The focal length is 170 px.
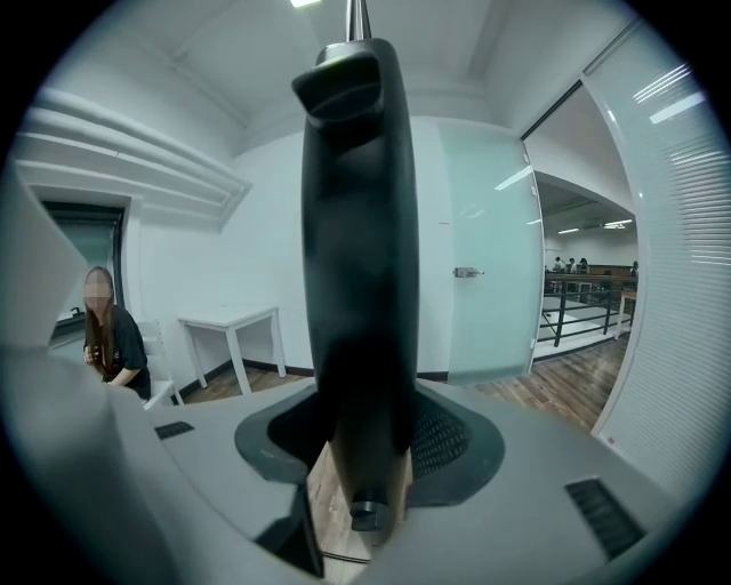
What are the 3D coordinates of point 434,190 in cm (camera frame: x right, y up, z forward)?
(55.4, 84.1, 124.2)

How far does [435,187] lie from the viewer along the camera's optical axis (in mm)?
1237

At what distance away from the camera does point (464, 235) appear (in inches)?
49.27

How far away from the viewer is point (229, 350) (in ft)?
5.701

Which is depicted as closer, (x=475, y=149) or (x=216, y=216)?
(x=475, y=149)

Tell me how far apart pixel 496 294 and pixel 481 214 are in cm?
68.1

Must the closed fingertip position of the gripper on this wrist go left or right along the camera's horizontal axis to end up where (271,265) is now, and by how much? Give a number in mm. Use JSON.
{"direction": "left", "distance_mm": 927}

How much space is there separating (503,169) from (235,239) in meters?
2.730

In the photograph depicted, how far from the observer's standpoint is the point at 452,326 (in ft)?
4.497

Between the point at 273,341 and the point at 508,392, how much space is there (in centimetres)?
230.8

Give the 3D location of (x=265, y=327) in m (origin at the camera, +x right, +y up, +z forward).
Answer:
(-1.071, -0.366, 1.650)

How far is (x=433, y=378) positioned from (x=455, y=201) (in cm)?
158.3

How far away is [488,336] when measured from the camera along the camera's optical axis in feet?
4.348

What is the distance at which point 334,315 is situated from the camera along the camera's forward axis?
66mm

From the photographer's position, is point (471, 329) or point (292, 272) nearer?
point (471, 329)

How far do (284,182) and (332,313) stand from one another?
1.896m

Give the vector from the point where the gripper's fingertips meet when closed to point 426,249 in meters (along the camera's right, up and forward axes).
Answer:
(0.484, 0.398, 1.213)

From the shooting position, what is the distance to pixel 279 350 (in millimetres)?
1649

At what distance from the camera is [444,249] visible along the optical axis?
129.5cm

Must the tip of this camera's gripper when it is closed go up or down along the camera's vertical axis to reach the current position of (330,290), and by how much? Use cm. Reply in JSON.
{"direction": "up", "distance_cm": 5.4}

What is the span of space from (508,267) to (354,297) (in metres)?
1.681

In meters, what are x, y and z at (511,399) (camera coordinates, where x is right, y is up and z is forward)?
(1.201, -0.891, 1.050)

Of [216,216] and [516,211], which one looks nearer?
[516,211]

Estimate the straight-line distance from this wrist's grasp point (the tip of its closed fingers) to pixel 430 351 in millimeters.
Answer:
1521

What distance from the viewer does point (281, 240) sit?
1.496 meters
